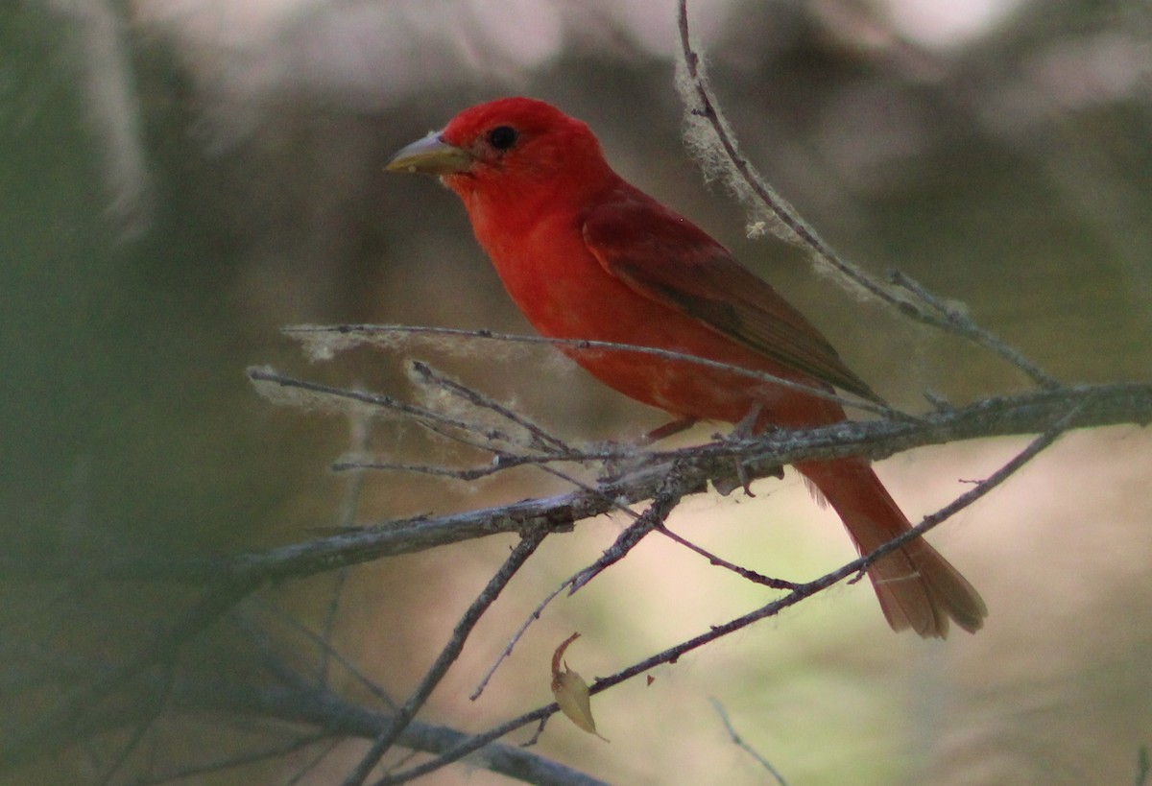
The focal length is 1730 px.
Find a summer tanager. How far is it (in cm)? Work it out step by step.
Pixel: (668, 305)
Edges: (456, 116), (986, 609)
Size in pixels = √((986 - 456)² + (609 - 116)²) = 724 px
Actual size ≈ 17.9 cm
Distance from the camera = focal length · actual size / size in pixels = 1730 · 17.9 / 724 = 42.8 cm
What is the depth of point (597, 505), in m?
0.36
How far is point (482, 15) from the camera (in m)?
0.48
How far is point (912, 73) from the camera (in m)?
0.48
